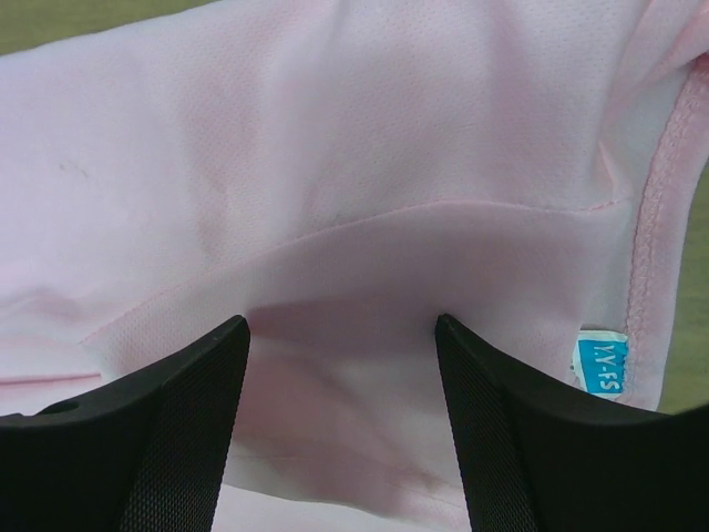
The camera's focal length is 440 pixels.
depth of the blue size tag @ <599, 366>
Reply in plain English.
From the viewpoint of this photo, the blue size tag @ <599, 366> is 5.6 in away.
Find the distance between point <398, 401> and the camera. Reply in plain English.
Point <398, 401> sits 6.3 in from the camera.
What's the as-the-crow-flies distance from point <543, 44> to the blue size tag @ <599, 366>? Reply in plain English.
The 3D distance between point <543, 44> and the blue size tag @ <599, 366> comes to 4.0 in.
Which is closer to the camera if you compare point <257, 382> and point <543, 44>? Reply in plain English.
In the depth comparison of point <257, 382> and point <543, 44>, the closer one is point <543, 44>.
